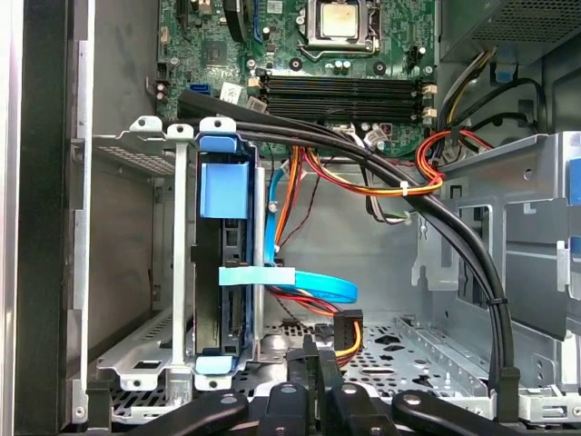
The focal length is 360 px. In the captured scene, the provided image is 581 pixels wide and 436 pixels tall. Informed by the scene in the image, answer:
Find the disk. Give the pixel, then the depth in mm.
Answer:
[224,263], 176 mm

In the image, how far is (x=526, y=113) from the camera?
1.086 ft

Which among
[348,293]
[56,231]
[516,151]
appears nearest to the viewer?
[56,231]

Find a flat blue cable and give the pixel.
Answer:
[309,282]

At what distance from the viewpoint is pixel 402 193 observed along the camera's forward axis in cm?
23.2

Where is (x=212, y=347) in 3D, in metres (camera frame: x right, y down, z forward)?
(-0.038, 0.061, 0.175)

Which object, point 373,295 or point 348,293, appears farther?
point 373,295

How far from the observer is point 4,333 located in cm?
15.0

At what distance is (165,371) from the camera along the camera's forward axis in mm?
173

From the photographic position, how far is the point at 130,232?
0.269m

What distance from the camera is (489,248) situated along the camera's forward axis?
0.232 meters

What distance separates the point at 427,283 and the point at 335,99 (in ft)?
0.569

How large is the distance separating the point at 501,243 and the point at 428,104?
13.8 centimetres

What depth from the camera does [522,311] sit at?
0.204 metres

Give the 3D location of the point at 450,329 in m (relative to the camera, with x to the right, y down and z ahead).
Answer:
(0.129, 0.086, 0.289)

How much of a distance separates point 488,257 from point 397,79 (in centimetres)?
18.3

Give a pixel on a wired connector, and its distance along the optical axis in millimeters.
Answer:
(347, 330), 190 millimeters

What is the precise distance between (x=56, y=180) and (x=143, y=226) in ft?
0.485

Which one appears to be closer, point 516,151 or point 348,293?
point 348,293

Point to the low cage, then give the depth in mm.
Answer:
[137,146], 193 mm

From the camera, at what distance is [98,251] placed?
219 millimetres
